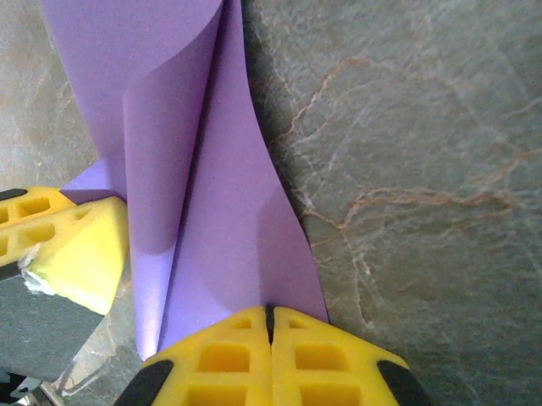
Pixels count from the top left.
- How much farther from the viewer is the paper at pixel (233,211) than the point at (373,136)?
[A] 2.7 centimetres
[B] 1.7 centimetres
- A
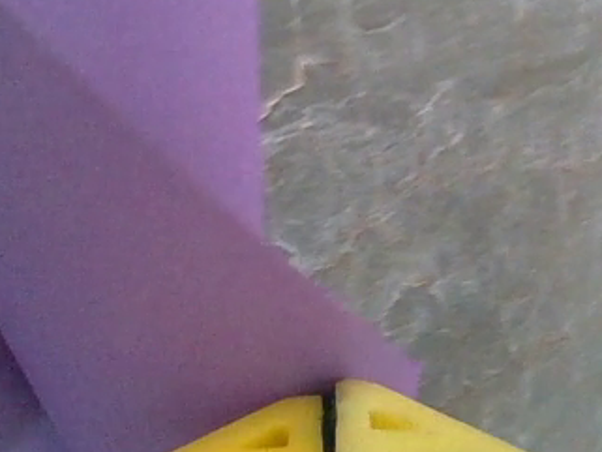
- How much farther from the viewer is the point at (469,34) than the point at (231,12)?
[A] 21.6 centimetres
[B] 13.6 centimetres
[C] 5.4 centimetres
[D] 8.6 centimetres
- C
